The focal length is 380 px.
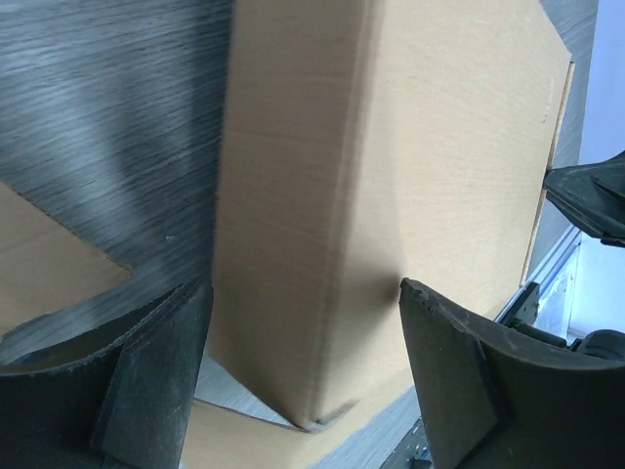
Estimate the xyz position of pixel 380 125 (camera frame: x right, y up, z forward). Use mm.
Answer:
(21, 34, 117)

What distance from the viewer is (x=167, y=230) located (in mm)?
168

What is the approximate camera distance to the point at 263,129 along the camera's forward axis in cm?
12.9

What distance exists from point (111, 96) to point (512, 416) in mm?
158

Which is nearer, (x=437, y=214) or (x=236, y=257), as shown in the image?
(x=236, y=257)

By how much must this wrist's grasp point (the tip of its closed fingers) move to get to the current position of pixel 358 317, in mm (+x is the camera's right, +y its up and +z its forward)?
(19, -10, -14)

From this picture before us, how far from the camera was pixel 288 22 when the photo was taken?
0.387 feet

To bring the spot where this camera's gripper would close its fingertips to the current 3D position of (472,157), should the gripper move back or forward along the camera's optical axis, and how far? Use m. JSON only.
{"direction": "forward", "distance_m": 0.027}

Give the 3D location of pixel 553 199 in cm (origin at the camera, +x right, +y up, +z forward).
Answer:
(20.1, 3.1, 31.9)

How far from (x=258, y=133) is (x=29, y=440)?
0.332 feet

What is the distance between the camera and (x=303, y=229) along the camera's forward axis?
0.404 feet

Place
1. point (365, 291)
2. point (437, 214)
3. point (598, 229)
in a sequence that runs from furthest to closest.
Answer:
point (598, 229) > point (437, 214) > point (365, 291)

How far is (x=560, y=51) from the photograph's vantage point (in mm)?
249

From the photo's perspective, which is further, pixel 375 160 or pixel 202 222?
pixel 202 222

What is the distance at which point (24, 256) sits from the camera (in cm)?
10.5

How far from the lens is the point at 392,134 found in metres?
0.123

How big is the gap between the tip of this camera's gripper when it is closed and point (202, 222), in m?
0.062

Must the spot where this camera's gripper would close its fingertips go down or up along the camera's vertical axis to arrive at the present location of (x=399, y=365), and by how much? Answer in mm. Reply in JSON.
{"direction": "down", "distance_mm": 41}

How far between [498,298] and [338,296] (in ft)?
0.666

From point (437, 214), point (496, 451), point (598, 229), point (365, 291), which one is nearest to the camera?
point (496, 451)

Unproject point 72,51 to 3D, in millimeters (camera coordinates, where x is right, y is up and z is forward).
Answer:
(-83, 64, 131)

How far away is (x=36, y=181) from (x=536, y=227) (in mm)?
334

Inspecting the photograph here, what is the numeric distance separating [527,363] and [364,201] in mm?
69

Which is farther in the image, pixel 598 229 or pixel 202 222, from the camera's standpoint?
pixel 598 229

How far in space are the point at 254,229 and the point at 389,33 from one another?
0.075 m

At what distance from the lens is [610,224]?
0.296 metres

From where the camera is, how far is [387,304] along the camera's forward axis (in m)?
0.149
